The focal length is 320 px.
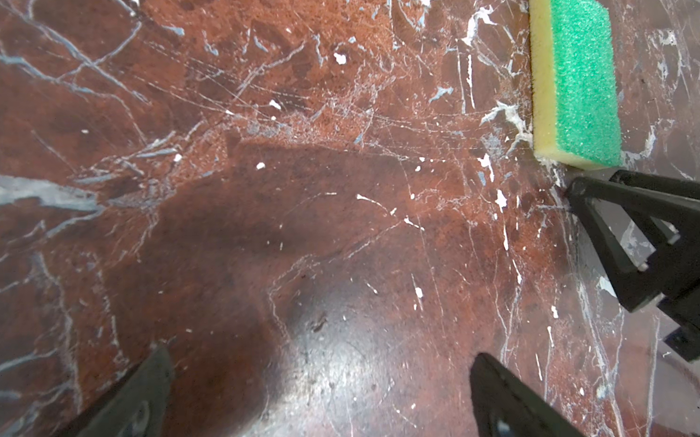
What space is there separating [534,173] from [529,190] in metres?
0.013

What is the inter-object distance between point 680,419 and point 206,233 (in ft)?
1.374

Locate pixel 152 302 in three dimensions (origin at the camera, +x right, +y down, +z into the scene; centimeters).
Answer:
(-6.7, 2.7, 10.2)

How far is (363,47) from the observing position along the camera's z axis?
15.4 cm

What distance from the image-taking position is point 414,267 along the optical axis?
0.165 meters

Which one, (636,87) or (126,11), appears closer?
(126,11)

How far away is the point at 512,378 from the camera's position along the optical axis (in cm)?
8.8

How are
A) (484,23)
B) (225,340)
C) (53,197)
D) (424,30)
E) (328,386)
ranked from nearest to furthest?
(53,197), (225,340), (328,386), (424,30), (484,23)

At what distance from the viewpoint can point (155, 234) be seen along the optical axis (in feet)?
0.338

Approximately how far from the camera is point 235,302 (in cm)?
11.7

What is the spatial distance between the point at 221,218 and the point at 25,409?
74mm

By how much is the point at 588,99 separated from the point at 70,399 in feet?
1.024

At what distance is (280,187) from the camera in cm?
12.8

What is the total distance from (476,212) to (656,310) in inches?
9.20

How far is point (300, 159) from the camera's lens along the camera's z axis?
0.134 m

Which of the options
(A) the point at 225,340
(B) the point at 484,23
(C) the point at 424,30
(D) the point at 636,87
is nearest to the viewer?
(A) the point at 225,340

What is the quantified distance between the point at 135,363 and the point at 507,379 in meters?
0.110

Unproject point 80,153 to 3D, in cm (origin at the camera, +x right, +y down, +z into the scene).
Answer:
(-8.7, -2.0, 9.2)

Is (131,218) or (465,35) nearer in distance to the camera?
(131,218)

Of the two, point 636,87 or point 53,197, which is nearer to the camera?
point 53,197

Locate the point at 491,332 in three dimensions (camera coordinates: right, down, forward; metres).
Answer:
(0.078, 0.059, 0.192)

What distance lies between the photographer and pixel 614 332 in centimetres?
26.7

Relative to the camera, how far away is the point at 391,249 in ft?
0.518
